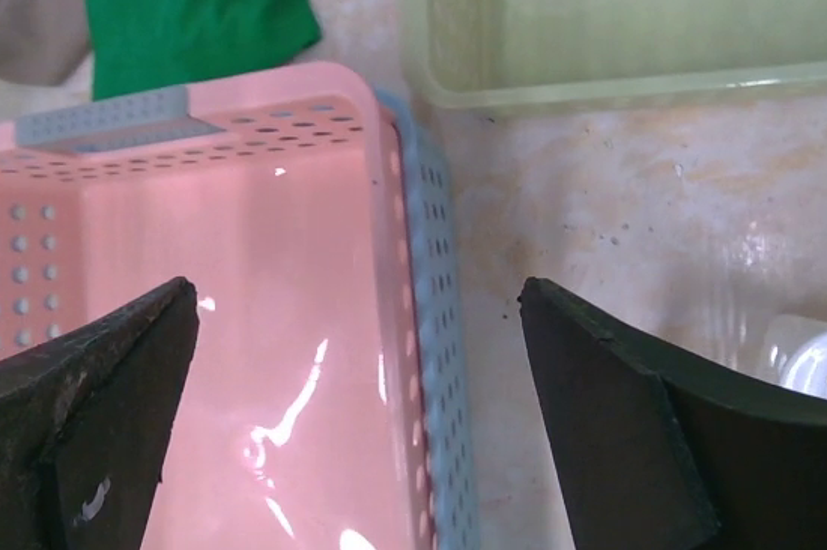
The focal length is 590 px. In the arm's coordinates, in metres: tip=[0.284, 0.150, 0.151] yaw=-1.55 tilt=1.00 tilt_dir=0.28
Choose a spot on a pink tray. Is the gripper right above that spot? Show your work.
Pink tray: at (298, 453)
Going straight down, the gripper lands at: (406, 282)
Error right in the image: about -0.075 m
Error up in the image: about -0.083 m
Image right, in the arm's axes = (cos(yaw), sin(yaw)) = (cos(-1.55), sin(-1.55)) = (0.021, -1.000)
Image up, in the arm's axes = (-sin(yaw), cos(yaw)) = (1.000, 0.021)
Move = error right * image right + error up * image up = -0.075 * (0.021, -1.000) + (-0.083) * (1.000, 0.021) = (-0.085, 0.073) m
New position = tip + move = (0.284, 0.150) + (-0.085, 0.073) = (0.199, 0.223) m
Length of the move = sqrt((-0.085)^2 + 0.073^2) = 0.112 m
Lined up (within 0.02 m)? 0.112 >= 0.02, so no
